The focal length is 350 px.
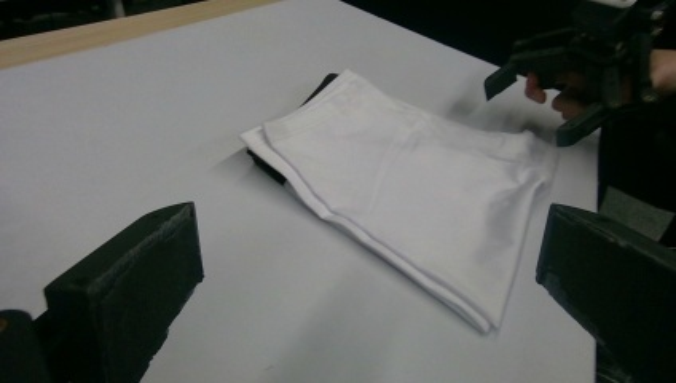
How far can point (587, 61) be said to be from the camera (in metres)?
0.320

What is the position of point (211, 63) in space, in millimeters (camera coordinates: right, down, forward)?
(-140, -142, 380)

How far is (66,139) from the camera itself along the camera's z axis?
0.264 metres

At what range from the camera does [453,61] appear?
512 millimetres

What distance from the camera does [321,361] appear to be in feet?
0.614

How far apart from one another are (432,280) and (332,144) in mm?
141

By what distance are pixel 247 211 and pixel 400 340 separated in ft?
0.435

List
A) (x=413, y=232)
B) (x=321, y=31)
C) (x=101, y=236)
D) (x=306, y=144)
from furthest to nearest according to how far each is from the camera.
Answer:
(x=321, y=31), (x=306, y=144), (x=413, y=232), (x=101, y=236)

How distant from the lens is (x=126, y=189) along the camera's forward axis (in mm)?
242

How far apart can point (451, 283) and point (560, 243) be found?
16.1 centimetres

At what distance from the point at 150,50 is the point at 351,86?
22.5 cm

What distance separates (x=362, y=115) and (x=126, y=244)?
0.292 m

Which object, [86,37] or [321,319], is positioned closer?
[321,319]

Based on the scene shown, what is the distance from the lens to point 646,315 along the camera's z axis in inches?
2.45

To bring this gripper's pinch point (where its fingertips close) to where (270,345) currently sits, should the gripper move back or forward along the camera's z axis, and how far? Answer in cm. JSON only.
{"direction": "forward", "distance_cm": 7.4}

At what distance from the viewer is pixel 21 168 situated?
23.8 centimetres

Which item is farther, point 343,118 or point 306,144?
point 343,118

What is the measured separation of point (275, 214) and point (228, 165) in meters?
0.061

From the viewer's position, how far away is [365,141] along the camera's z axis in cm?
31.6

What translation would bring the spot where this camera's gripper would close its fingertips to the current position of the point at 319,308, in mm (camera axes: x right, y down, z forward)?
(-21, 63, 94)

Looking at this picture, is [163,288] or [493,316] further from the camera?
[493,316]

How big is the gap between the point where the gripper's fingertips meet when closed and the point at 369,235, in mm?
136

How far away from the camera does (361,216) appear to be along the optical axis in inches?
10.13

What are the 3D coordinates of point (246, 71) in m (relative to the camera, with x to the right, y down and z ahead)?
(-0.102, -0.134, 0.382)

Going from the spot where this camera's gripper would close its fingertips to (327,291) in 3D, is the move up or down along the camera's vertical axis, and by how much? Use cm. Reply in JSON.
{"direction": "down", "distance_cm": 5.5}

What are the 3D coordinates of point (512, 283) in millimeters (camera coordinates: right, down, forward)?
(125, 66, 248)

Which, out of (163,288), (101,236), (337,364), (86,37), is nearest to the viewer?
(163,288)
